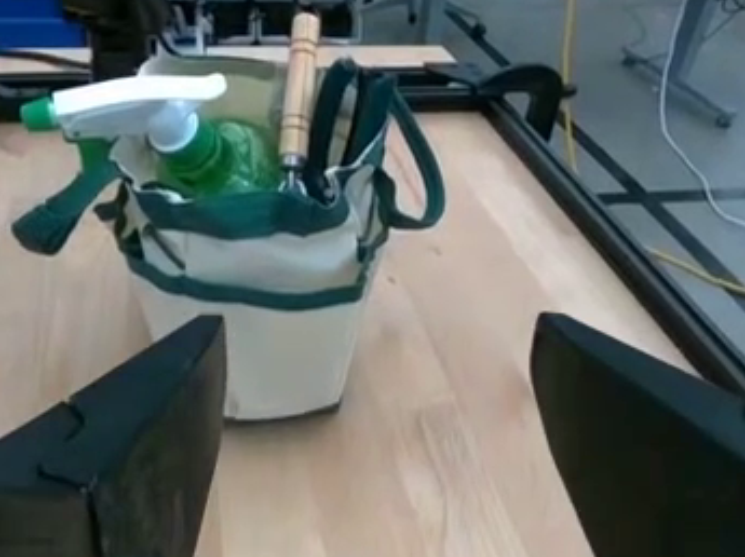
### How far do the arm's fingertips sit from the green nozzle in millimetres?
About 262 millimeters

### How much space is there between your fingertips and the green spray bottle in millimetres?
About 280 millimeters

